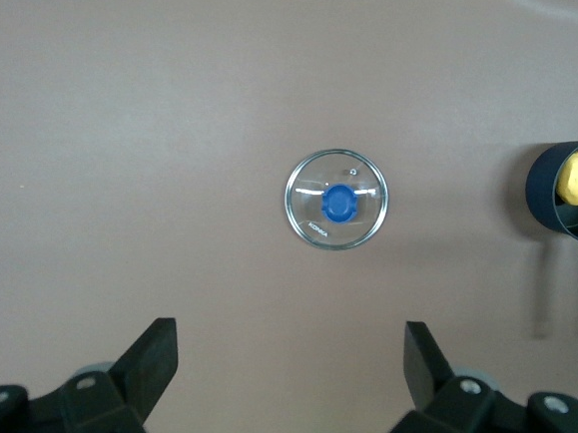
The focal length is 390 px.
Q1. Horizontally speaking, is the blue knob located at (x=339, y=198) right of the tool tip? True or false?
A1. true

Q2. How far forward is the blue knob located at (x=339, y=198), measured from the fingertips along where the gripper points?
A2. 17 in or so.

